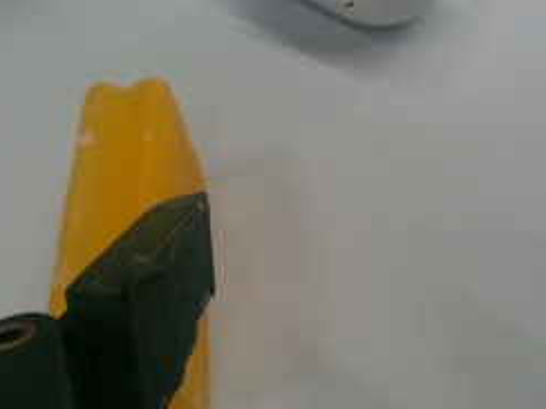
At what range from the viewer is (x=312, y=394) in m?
0.18

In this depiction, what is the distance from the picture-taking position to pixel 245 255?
0.21 metres

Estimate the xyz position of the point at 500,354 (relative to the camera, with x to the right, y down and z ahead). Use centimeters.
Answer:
(8.6, 5.7, 17.5)

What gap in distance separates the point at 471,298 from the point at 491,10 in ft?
0.63

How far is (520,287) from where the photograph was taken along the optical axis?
0.19 m

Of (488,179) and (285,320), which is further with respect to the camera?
(488,179)

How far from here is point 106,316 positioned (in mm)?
69

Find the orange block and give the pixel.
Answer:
(130, 217)

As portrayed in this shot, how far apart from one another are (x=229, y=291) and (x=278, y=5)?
0.624ft

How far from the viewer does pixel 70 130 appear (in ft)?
0.88

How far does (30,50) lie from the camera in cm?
30.8

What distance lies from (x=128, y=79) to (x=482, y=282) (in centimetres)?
21.6

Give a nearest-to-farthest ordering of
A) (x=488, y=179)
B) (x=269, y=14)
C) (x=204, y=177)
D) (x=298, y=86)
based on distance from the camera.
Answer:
(x=488, y=179)
(x=204, y=177)
(x=298, y=86)
(x=269, y=14)

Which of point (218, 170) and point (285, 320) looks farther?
point (218, 170)

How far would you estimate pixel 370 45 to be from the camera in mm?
276

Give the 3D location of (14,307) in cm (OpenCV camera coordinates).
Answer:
(-10.4, 4.2, 21.7)

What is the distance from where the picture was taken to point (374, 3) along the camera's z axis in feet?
0.79
